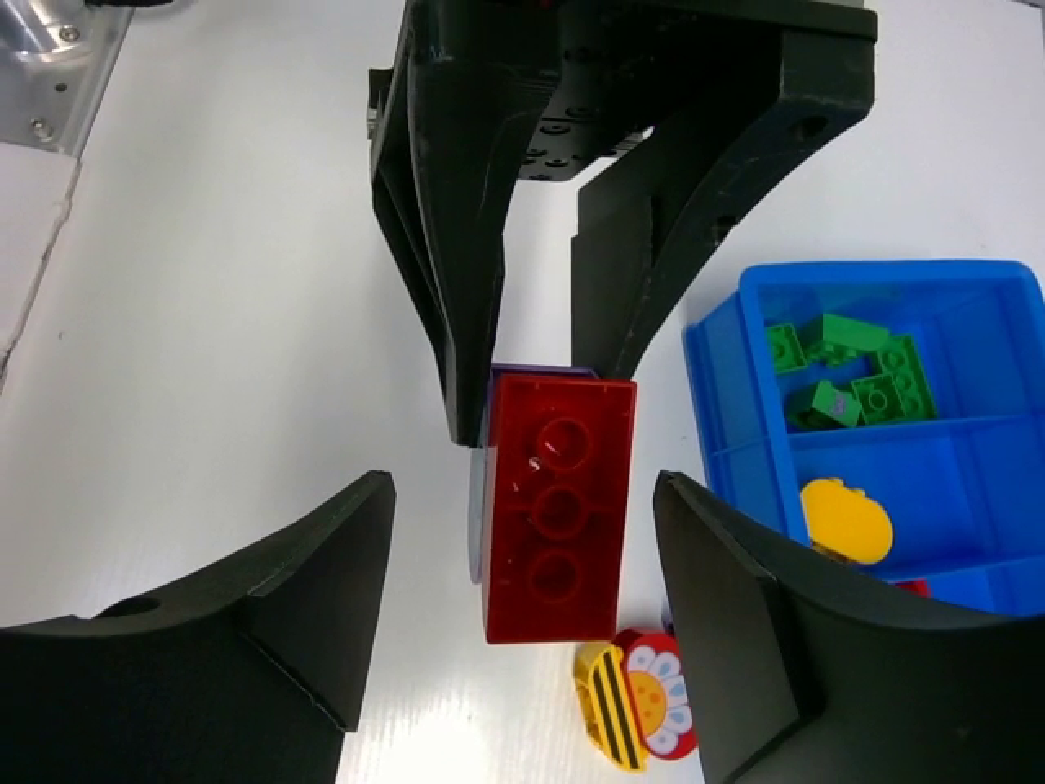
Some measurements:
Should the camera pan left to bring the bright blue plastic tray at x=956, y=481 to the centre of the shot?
no
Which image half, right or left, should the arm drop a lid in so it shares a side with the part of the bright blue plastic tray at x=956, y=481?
right
